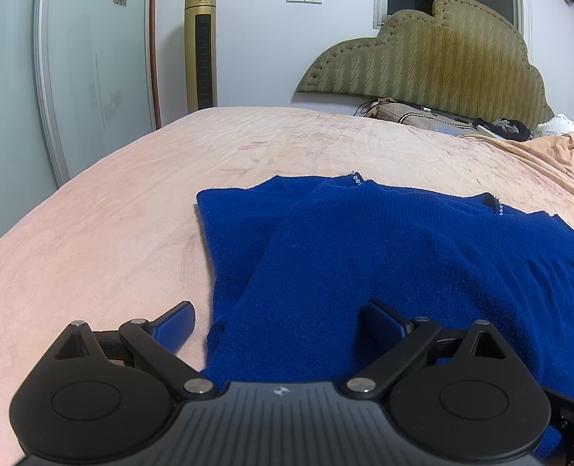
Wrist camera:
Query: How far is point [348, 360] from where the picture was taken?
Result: 11.9 centimeters
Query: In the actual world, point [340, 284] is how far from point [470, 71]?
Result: 170.0 centimeters
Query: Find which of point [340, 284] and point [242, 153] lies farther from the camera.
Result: point [242, 153]
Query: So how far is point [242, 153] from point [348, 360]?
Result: 29.4 centimeters
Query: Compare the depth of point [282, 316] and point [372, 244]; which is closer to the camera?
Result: point [282, 316]
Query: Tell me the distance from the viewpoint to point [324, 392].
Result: 5.5 centimeters
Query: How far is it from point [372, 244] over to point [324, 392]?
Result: 13.0 centimeters
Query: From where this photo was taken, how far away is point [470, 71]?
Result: 111.5 centimeters
